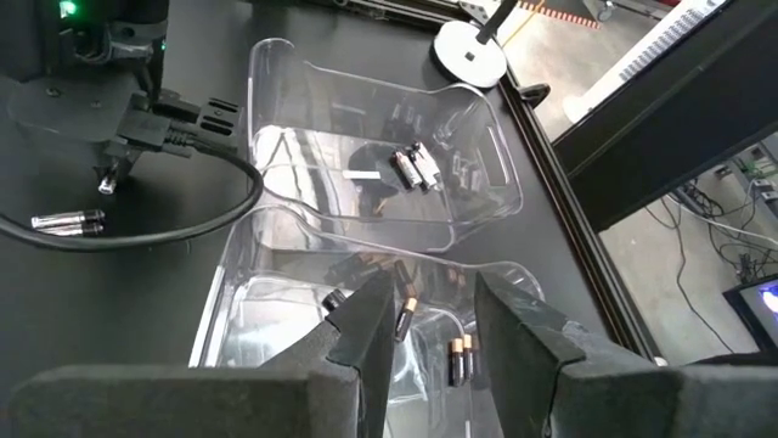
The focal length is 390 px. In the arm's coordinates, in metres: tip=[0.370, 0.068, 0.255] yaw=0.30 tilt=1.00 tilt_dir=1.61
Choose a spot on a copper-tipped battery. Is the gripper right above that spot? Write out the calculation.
Copper-tipped battery: at (406, 314)
Spot straight below the gripper: (288, 411)
Error right in the picture ≈ 0.092 m
Error up in the picture ≈ 0.084 m
Picture right, in the arm's axes = (cos(yaw), sin(yaw)) = (cos(0.30), sin(0.30)) = (0.955, 0.296)
Picture up, in the arm's axes = (-sin(yaw), cos(yaw)) = (-0.296, 0.955)
Move = error right × picture right + error up × picture up = 0.092 × (0.955, 0.296) + 0.084 × (-0.296, 0.955) = (0.063, 0.107) m
Goal = tip + move = (0.370, 0.068) + (0.063, 0.107) = (0.433, 0.175) m
Length of the move = √(0.063² + 0.107²) = 0.124 m
Lined up (within 0.02 m)? 0.124 ≥ 0.02, so no
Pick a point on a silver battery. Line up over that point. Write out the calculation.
Silver battery: at (411, 175)
Spot straight below the gripper: (288, 411)
Error right in the picture ≈ 0.100 m
Error up in the picture ≈ 0.253 m
Picture right, in the arm's axes = (cos(yaw), sin(yaw)) = (cos(0.30), sin(0.30)) = (0.955, 0.296)
Picture up, in the arm's axes = (-sin(yaw), cos(yaw)) = (-0.296, 0.955)
Move = error right × picture right + error up × picture up = 0.100 × (0.955, 0.296) + 0.253 × (-0.296, 0.955) = (0.021, 0.271) m
Goal = tip + move = (0.370, 0.068) + (0.021, 0.271) = (0.391, 0.339) m
Length of the move = √(0.021² + 0.271²) = 0.272 m
Lined up before the move (within 0.02 m)? 0.272 ≥ 0.02, so no
